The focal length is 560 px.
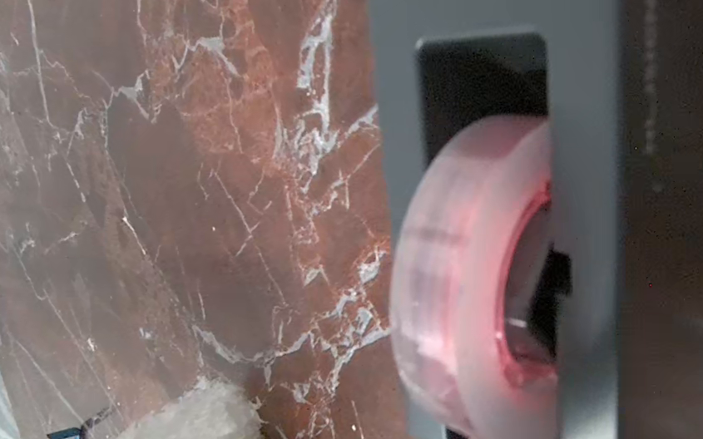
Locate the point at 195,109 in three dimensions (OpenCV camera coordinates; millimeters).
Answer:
(-64, -45, 269)

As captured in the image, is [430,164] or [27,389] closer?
[430,164]

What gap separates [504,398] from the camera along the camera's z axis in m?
0.076

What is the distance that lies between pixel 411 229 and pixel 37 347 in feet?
1.999

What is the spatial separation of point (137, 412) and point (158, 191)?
18.3 centimetres

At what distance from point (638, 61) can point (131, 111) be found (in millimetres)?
293

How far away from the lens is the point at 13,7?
420mm

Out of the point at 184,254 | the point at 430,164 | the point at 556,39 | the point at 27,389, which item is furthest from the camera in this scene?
the point at 27,389

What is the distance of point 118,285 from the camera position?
1.312 feet

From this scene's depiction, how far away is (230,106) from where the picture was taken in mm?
245

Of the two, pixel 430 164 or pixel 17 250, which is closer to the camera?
pixel 430 164

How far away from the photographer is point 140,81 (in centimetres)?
30.4

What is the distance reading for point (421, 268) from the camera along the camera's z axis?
0.077 metres

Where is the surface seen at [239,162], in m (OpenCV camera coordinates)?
(-0.042, -0.022, 0.250)

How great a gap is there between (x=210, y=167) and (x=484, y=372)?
0.214m

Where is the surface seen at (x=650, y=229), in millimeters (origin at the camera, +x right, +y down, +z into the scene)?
(42, 1, 72)

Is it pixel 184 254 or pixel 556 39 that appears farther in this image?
pixel 184 254

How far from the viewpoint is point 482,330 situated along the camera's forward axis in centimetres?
7.3

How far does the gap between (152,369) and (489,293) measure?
35.0 centimetres

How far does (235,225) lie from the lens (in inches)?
10.42

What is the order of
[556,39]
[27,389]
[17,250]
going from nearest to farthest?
[556,39] < [17,250] < [27,389]

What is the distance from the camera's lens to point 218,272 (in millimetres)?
289

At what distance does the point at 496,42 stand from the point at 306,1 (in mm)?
129
